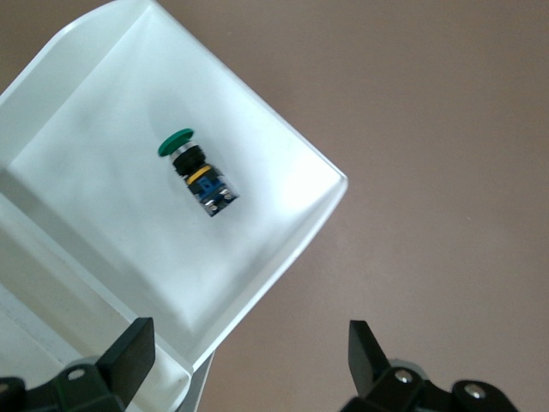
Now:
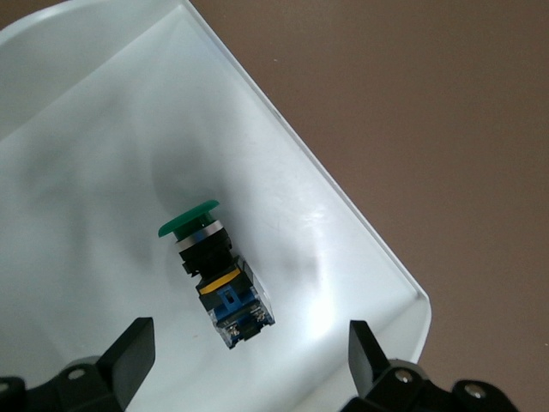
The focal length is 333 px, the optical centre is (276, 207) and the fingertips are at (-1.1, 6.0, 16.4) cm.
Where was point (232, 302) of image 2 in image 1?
[208, 187]
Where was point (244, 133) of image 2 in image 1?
[205, 84]
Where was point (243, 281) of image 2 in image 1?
[212, 173]
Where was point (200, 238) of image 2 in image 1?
[182, 151]
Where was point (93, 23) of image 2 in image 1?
[94, 30]
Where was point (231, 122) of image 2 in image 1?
[195, 78]
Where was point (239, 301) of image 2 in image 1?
[212, 186]
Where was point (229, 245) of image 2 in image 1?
[203, 156]
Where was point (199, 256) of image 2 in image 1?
[183, 162]
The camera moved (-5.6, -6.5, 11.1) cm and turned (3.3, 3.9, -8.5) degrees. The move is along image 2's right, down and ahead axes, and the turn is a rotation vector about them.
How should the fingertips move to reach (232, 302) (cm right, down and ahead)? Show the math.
In image 1: (208, 187)
Lens distortion: small
With the camera's turn undone = (208, 187) rotated by (-3.3, -3.9, 8.5) degrees = (187, 194)
Disparity in y = 194 - 302 = -108 px
Pixels from centre = 194 - 207 = -13 px
Depth = (focal length * move down - pixels from centre * move ahead) / disparity = (333 * (-6.5) - (-13) * 11.1) / (-108) = (-2164.5 - (-144.3)) / (-108) = -2020.2 / (-108) = 18.7 cm
Right of the camera = (x - centre x) * depth / focal length = (232 - 276) * 18.7 / 333 = -2.5 cm
Down from the camera = (y - centre y) * depth / focal length = (302 - 207) * 18.7 / 333 = 5.3 cm
From the fingertips = (right, down, depth) - fingertips = (-2.5, 5.3, 18.7) - (-1.1, 6.0, 16.4) = (-1.4, -0.7, 2.3) cm
Between the fingers? no
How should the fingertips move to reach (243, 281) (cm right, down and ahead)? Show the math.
In image 1: (212, 173)
Lens distortion: small
With the camera's turn undone = (212, 173) rotated by (-3.3, -3.9, 8.5) degrees = (193, 181)
Disparity in y = 181 - 281 = -100 px
Pixels from centre = 181 - 207 = -26 px
Depth = (focal length * move down - pixels from centre * move ahead) / disparity = (333 * (-6.5) - (-26) * 11.1) / (-100) = (-2164.5 - (-288.6)) / (-100) = -1875.9 / (-100) = 18.8 cm
Right of the camera = (x - centre x) * depth / focal length = (243 - 276) * 18.8 / 333 = -1.9 cm
Down from the camera = (y - centre y) * depth / focal length = (281 - 207) * 18.8 / 333 = 4.2 cm
From the fingertips = (right, down, depth) - fingertips = (-1.9, 4.2, 18.8) - (-1.1, 6.0, 16.4) = (-0.8, -1.8, 2.4) cm
Between the fingers? no
